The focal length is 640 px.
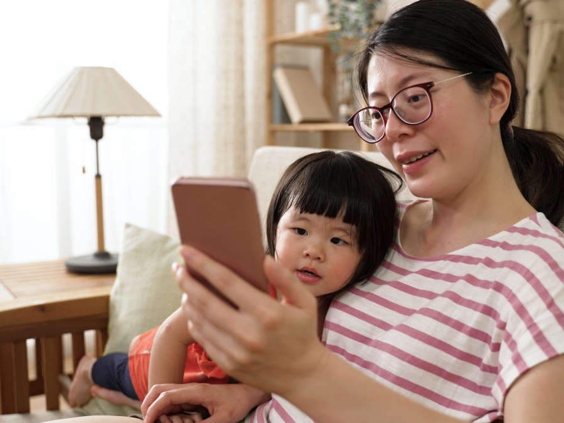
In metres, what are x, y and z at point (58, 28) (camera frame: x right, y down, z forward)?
(-1.00, -0.82, 2.92)

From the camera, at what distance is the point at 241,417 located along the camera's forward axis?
1.14m

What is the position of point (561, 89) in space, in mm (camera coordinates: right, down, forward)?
(981, -427, 2218)

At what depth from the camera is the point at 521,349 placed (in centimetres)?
77

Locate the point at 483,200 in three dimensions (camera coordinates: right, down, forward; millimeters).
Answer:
(330, -17, 1040)

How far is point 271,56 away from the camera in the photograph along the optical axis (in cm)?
333

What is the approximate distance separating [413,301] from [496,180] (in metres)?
0.25

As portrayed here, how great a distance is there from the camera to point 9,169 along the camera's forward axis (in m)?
2.92

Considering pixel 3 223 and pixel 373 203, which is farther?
pixel 3 223

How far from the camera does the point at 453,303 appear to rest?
925 millimetres

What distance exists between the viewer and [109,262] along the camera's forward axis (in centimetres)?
221

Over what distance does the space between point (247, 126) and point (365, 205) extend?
223cm

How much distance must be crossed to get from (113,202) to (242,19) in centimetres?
112

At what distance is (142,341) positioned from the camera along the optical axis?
4.87ft

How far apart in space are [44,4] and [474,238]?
98.1 inches

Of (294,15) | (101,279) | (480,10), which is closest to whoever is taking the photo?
(480,10)

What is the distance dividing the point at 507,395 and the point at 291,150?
1070 mm

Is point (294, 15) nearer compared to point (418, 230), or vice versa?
point (418, 230)

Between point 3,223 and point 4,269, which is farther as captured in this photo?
point 3,223

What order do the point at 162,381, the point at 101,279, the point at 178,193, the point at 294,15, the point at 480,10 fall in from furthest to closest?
the point at 294,15 → the point at 101,279 → the point at 162,381 → the point at 480,10 → the point at 178,193

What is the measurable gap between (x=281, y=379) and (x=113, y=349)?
111cm

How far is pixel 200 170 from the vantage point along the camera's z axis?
3231mm

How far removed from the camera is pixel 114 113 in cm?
208
